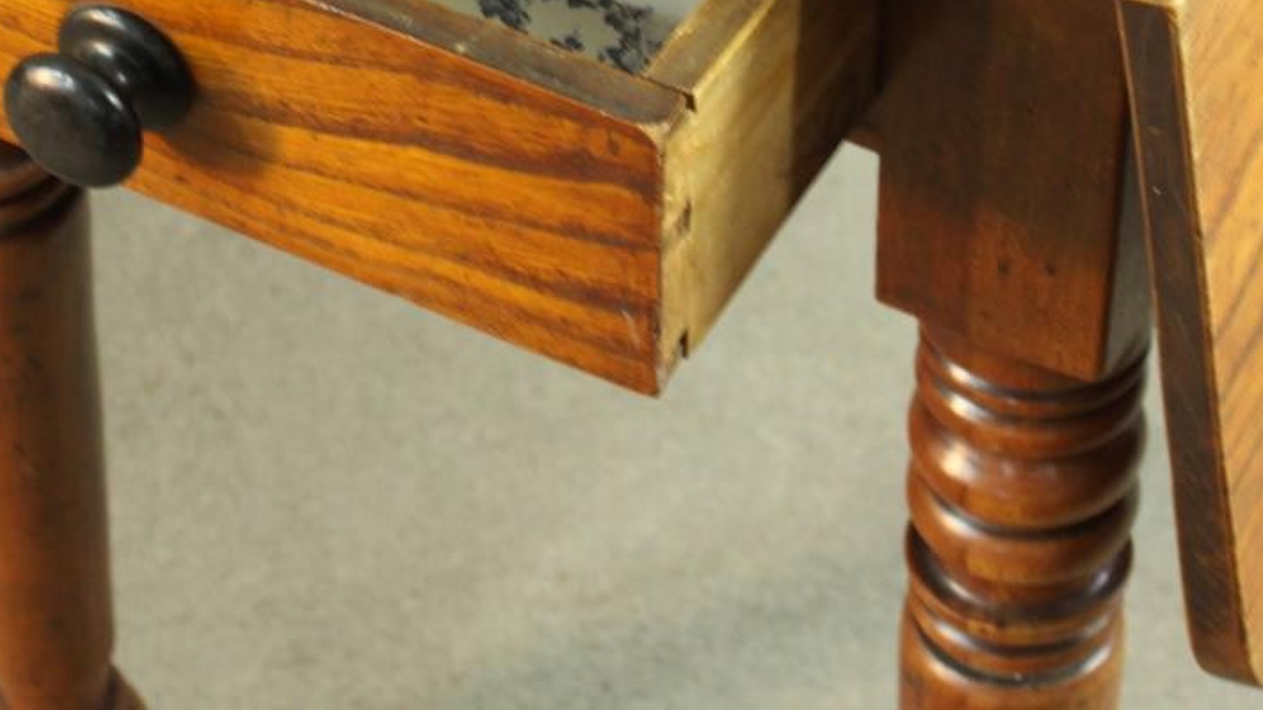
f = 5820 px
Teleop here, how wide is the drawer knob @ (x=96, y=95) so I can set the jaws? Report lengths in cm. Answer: 5.2 cm or so.
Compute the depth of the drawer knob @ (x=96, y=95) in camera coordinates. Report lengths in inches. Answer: 74.1 in or so.
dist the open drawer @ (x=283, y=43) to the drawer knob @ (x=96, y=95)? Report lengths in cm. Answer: roughly 6.5 cm
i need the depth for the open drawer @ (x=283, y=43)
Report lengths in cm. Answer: About 186.7 cm from the camera.
